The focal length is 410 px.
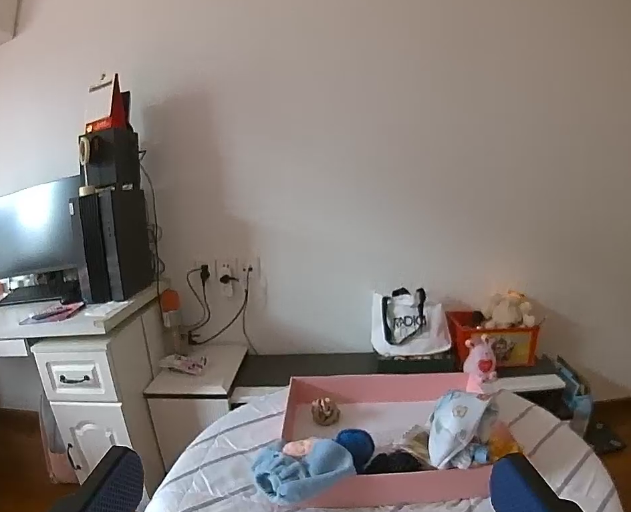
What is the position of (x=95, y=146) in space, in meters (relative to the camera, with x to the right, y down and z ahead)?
(-0.763, -0.418, 1.298)

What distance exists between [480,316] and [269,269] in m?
0.874

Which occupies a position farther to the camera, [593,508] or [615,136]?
[615,136]

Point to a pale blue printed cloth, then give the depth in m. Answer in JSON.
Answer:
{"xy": [461, 426], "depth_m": 0.379}

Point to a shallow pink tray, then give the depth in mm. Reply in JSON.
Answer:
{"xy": [400, 484], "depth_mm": 400}

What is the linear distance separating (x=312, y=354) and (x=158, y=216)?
850 mm

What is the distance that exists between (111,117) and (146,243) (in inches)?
20.32

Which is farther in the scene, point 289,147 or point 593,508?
point 289,147

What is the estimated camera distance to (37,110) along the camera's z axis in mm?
1570

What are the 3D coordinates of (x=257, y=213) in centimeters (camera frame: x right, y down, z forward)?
(-22.6, -17.0, 162.0)

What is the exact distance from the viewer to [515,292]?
1.642 m

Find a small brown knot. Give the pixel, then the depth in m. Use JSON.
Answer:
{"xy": [325, 410], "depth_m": 0.583}

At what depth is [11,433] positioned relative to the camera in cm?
166.6

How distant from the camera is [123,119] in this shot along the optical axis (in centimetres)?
139.0

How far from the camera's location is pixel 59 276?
1.558m

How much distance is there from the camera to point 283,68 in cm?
154.4

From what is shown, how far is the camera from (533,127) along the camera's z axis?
5.088ft

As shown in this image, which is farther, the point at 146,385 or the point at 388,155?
the point at 388,155

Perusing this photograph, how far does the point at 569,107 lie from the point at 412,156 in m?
0.793

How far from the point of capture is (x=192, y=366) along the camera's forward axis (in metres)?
1.446
